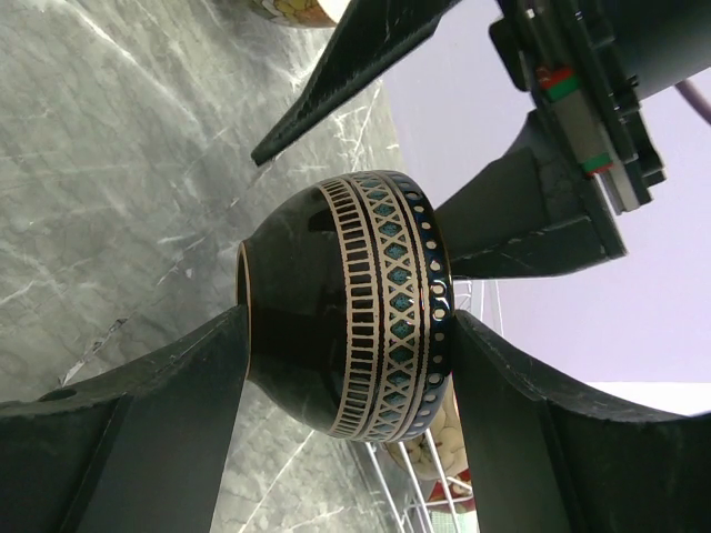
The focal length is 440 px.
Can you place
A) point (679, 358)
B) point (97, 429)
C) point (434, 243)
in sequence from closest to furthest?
1. point (97, 429)
2. point (434, 243)
3. point (679, 358)

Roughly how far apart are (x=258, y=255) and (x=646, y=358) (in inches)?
31.24

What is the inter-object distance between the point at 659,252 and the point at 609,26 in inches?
24.67

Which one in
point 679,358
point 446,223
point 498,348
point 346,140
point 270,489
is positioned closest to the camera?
point 498,348

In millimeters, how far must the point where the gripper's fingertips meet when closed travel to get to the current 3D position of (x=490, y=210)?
62

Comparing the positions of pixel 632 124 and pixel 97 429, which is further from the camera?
pixel 632 124

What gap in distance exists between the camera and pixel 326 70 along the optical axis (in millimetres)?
121

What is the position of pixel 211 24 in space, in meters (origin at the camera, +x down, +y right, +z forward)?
(-0.134, -0.086, 0.243)

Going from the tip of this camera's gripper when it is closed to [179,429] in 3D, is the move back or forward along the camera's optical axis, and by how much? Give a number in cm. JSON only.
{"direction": "back", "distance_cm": 5.5}

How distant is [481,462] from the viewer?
0.108 metres

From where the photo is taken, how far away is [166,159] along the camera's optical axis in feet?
0.665

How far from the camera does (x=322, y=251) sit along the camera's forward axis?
139 mm

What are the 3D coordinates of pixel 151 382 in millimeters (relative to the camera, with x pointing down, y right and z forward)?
(23, -41, 85)

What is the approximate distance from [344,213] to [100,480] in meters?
0.098

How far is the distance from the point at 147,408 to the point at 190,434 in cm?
2.3

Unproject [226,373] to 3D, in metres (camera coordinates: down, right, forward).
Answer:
(0.031, -0.039, 0.123)

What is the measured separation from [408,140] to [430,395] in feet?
1.716

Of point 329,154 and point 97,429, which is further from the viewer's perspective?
point 329,154

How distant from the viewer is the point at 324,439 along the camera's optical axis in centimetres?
33.1

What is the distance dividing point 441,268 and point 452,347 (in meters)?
0.025

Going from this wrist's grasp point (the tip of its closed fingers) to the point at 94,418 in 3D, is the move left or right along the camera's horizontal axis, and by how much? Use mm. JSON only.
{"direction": "left", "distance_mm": 36}

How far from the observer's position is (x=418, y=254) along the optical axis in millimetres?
138

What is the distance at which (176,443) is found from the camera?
93mm

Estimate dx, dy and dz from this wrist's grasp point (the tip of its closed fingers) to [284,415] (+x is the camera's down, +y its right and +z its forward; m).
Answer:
(0.079, -0.046, 0.131)

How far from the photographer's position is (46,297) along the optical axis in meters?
0.146

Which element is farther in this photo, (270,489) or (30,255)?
(270,489)

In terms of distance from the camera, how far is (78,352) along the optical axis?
6.11 inches
